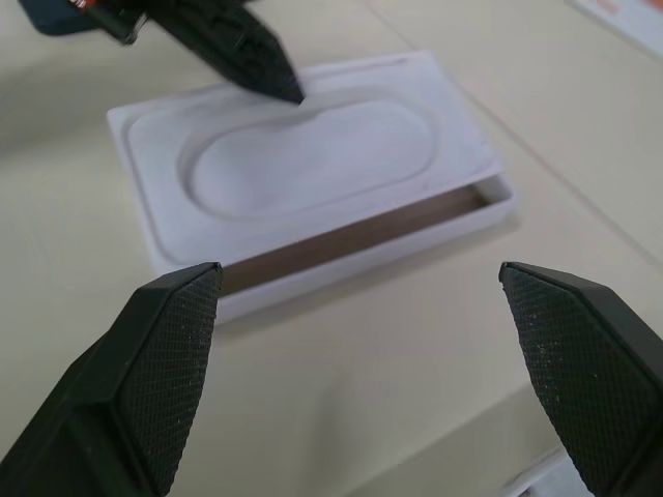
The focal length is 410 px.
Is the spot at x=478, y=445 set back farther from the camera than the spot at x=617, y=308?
yes
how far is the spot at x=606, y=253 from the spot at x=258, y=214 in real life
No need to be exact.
8 inches
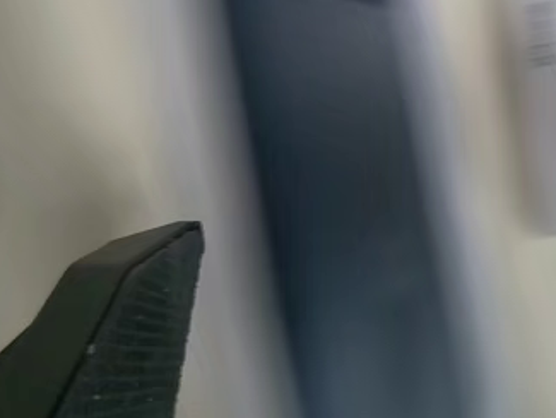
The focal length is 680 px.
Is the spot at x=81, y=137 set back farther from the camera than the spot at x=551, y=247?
no
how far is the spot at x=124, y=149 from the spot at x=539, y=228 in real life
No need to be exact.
9 inches
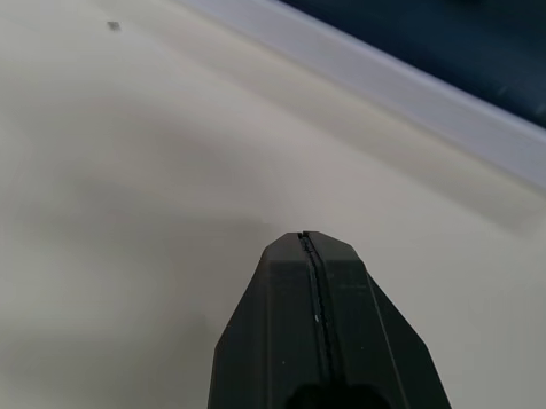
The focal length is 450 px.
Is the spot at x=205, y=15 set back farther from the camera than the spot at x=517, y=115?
yes
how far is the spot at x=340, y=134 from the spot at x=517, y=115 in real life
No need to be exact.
2 inches
